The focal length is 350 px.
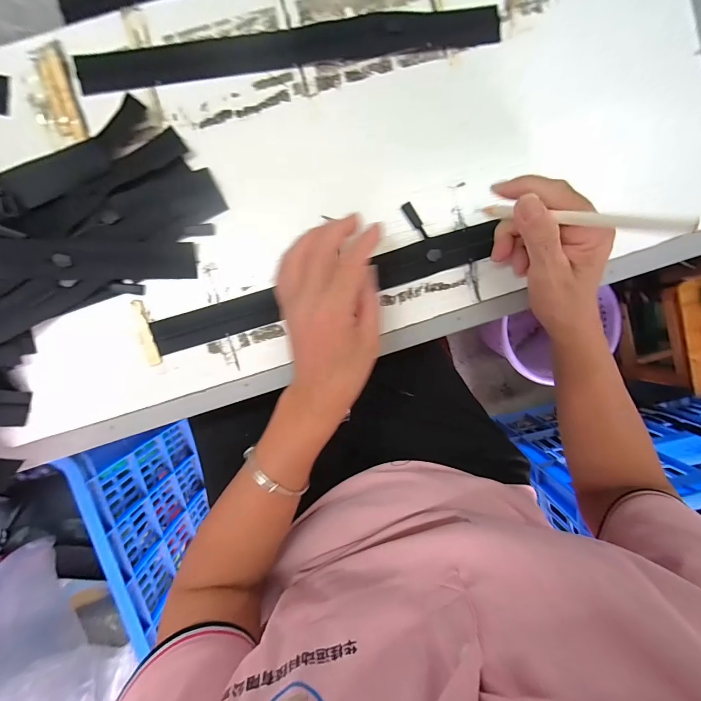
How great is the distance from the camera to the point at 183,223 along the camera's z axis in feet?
1.002

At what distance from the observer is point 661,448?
2.374ft

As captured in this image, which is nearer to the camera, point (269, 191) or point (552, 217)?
point (552, 217)

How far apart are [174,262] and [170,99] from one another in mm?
135

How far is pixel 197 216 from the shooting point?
0.306 m

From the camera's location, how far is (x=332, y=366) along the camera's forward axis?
0.841 ft

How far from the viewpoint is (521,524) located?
0.269 m

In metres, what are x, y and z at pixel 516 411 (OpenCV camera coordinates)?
(0.510, 0.187, 1.051)

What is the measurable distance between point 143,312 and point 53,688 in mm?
657

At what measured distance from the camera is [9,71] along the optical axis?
29.6cm

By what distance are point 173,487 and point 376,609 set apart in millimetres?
591

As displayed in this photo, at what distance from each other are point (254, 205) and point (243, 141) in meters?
0.054

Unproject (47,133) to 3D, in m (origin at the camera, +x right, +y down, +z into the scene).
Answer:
(-0.251, -0.181, 0.302)

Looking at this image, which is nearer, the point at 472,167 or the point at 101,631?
the point at 472,167

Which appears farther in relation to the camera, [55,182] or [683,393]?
[683,393]

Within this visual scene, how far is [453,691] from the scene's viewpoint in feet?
0.535

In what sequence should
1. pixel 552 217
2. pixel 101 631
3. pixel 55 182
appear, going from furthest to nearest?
pixel 101 631 → pixel 55 182 → pixel 552 217

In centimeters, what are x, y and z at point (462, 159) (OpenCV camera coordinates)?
(9.9, -16.8, 30.2)

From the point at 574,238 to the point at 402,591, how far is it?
277mm

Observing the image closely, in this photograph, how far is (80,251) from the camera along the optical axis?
295 mm

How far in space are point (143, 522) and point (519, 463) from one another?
0.591m

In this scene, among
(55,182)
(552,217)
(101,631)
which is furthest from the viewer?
(101,631)

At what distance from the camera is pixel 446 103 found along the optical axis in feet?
0.987
